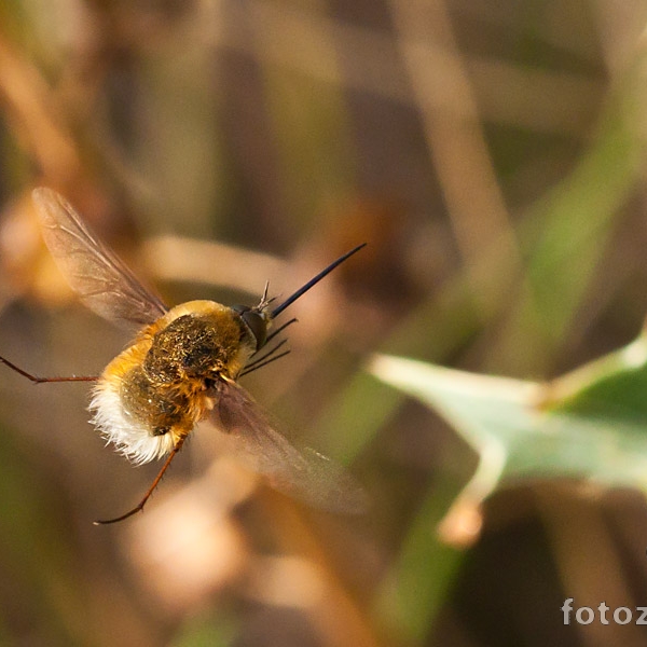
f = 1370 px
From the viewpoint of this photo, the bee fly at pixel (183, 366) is 0.07 m away.
